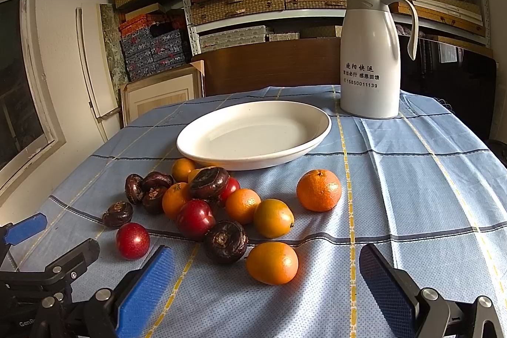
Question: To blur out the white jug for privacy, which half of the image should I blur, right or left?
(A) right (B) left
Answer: A

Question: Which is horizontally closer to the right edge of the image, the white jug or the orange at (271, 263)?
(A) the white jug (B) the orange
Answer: A

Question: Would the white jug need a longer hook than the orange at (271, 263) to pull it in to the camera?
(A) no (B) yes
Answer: B

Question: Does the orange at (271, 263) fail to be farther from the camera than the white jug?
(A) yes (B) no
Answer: A

